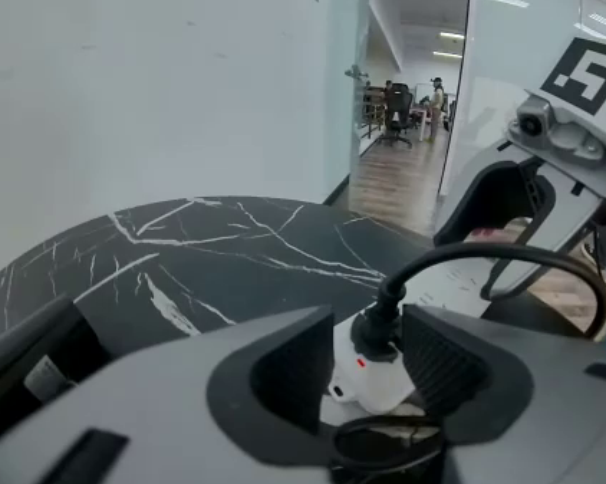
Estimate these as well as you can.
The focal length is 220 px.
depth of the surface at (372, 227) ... 0.273 m.
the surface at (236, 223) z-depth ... 0.306 m.
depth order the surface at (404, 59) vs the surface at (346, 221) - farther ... The surface at (404, 59).
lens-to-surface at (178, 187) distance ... 0.568 m.
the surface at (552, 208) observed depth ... 0.075 m.
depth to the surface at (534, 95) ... 0.073 m.
